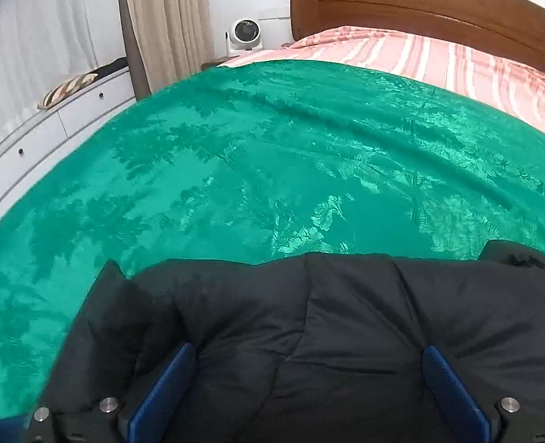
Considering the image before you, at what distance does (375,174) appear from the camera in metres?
0.297

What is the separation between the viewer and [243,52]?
1.592 meters

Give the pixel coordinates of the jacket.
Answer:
(326,363)

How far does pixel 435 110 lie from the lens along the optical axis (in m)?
0.468

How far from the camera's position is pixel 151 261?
230 millimetres

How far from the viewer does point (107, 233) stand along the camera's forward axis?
265 mm

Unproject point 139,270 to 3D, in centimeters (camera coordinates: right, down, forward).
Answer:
(-11.8, 3.9, 22.4)

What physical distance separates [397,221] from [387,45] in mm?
1108

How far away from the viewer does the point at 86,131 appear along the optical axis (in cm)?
139.4

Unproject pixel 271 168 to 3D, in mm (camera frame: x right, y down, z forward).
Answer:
(-2, -61, 316)

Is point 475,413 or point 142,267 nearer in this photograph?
point 475,413

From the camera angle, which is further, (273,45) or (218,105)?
(273,45)

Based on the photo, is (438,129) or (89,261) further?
(438,129)

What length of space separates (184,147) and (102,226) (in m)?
0.161

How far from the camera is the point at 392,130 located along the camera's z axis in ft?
1.223

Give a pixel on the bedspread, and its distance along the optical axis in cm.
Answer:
[303,160], 32.4 cm

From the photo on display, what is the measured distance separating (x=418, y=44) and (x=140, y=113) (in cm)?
112.8

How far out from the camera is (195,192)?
0.296 m

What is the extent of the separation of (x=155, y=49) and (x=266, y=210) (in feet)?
5.983

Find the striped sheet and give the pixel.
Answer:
[462,65]
